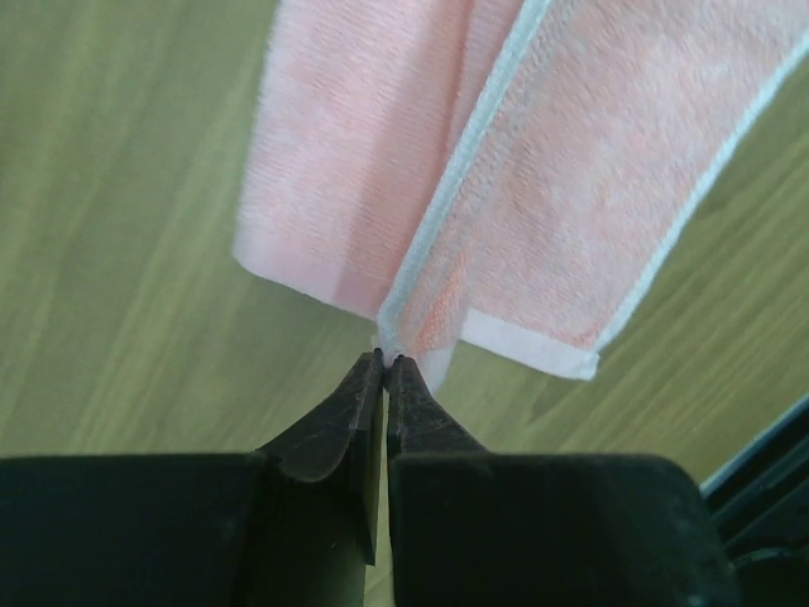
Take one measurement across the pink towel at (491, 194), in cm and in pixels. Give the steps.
True span ≈ 19.1 cm
Endpoints: (243, 194), (704, 194)
Span in the image = 704 - 243 = 461 px
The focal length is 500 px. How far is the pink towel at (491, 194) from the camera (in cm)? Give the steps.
Distance from the camera = focal length * true span / span in the image = 500 * 19.1 / 461 = 20.7 cm
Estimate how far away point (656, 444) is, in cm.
25.3
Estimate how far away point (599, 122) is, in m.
0.19
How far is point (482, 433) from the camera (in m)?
0.25
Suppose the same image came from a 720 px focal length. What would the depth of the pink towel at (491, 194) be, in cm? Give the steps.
Distance from the camera = focal length * true span / span in the image = 720 * 19.1 / 461 = 29.8 cm
